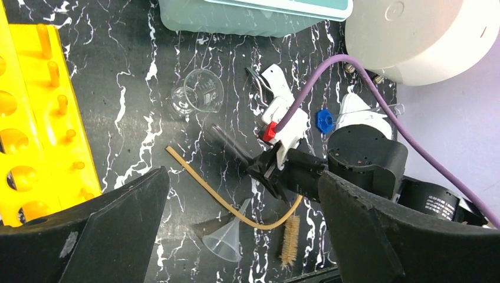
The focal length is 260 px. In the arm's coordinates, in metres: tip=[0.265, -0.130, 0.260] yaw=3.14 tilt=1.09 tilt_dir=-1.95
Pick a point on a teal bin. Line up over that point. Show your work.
Teal bin: at (266, 17)
Going straight down, the gripper lands at: (141, 170)
Error right in the picture ~ 0.138 m
Error up in the picture ~ 0.216 m
Picture right, in the arm's axes = (cos(yaw), sin(yaw)) = (cos(3.14), sin(3.14)) = (-1.000, 0.002)
Picture up, in the arm's axes = (-sin(yaw), cos(yaw)) = (-0.002, -1.000)
Move = error right * picture right + error up * picture up = 0.138 * (-1.000, 0.002) + 0.216 * (-0.002, -1.000) = (-0.138, -0.216) m
Goal = tip + move = (0.265, -0.130) + (-0.138, -0.216) = (0.127, -0.346) m
Distance to move = sqrt((-0.138)**2 + (-0.216)**2) = 0.256 m
Already lined up (within 0.02 m)? 0.256 >= 0.02, so no
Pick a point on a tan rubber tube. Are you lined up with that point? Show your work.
Tan rubber tube: at (265, 227)
Going straight down, the gripper lands at: (141, 170)
Error right in the picture ~ 0.200 m
Error up in the picture ~ -0.099 m
Picture right, in the arm's axes = (cos(yaw), sin(yaw)) = (cos(3.14), sin(3.14)) = (-1.000, 0.002)
Picture up, in the arm's axes = (-sin(yaw), cos(yaw)) = (-0.002, -1.000)
Move = error right * picture right + error up * picture up = 0.200 * (-1.000, 0.002) + (-0.099) * (-0.002, -1.000) = (-0.200, 0.099) m
Goal = tip + move = (0.265, -0.130) + (-0.200, 0.099) = (0.065, -0.031) m
Distance to move = sqrt((-0.200)**2 + 0.099**2) = 0.223 m
Lined up (within 0.02 m)? 0.223 >= 0.02, so no
